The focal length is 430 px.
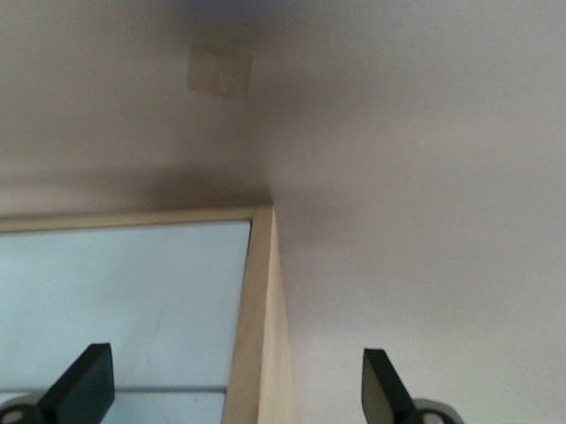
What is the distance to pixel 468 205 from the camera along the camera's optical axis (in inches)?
9.26

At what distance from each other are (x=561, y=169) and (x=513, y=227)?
0.129 feet

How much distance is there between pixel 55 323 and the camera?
0.183m

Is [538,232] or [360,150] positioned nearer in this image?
[360,150]

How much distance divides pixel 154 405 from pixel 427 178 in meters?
0.168

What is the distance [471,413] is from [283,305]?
195 mm

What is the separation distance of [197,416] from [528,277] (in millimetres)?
216

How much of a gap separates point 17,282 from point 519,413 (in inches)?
14.40

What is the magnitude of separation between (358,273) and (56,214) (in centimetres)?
18.4

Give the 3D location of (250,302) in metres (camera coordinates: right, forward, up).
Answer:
(-0.014, 0.179, -0.038)

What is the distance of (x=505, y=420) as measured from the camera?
1.138ft

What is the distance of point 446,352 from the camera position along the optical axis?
30.2 cm

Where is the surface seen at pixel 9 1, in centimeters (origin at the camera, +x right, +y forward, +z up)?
(-12.2, 18.1, 9.4)

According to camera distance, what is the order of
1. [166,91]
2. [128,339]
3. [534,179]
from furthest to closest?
[534,179], [166,91], [128,339]

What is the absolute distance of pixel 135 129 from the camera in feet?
0.700

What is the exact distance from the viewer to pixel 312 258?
25.8 cm

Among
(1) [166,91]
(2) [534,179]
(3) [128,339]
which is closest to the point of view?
(3) [128,339]

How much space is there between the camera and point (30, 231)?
23.7 centimetres

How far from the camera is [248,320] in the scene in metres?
0.171

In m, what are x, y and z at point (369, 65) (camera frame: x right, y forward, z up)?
(0.039, 0.194, 0.068)

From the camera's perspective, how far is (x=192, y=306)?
0.182 metres

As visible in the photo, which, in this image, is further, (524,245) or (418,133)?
(524,245)

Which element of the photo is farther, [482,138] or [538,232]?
[538,232]
